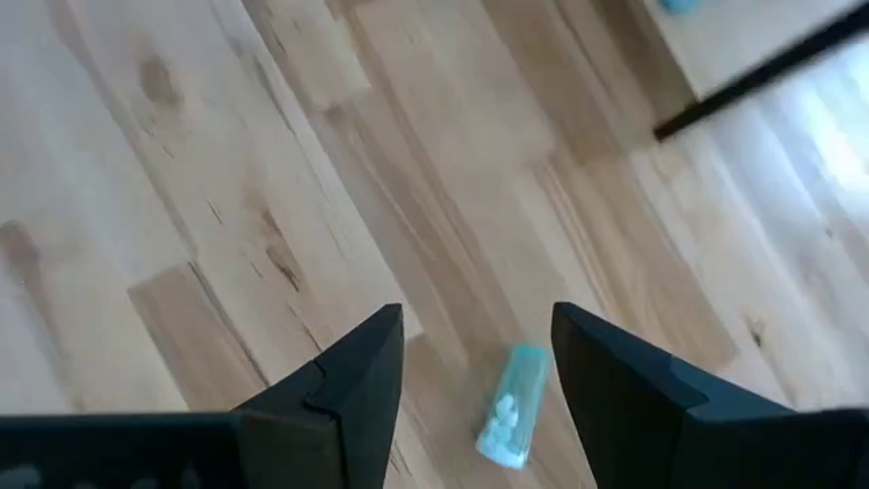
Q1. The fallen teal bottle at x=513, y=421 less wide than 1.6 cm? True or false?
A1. False.

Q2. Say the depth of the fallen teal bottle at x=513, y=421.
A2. 24.9 cm.

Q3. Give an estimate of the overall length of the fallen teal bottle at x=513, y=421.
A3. 6.8 cm.

